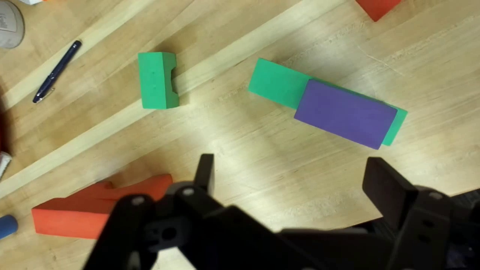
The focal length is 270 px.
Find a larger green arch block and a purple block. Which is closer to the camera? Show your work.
Larger green arch block: pixel (157, 63), depth ≈ 36.0 cm
Purple block: pixel (354, 116), depth ≈ 23.6 cm
Compare the depths: 23.6 < 36.0
Answer: purple block
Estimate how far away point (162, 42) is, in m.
0.39
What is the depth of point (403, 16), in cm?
31.0
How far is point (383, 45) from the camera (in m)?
0.32
